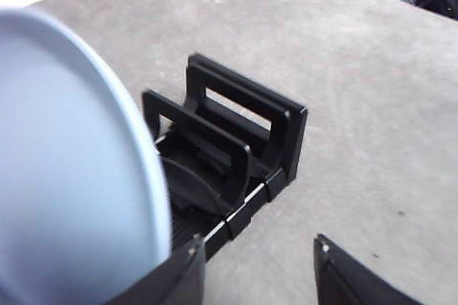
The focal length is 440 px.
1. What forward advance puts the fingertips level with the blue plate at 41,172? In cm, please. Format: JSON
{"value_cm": 10.4}
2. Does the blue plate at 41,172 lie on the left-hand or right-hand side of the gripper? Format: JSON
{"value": "left"}
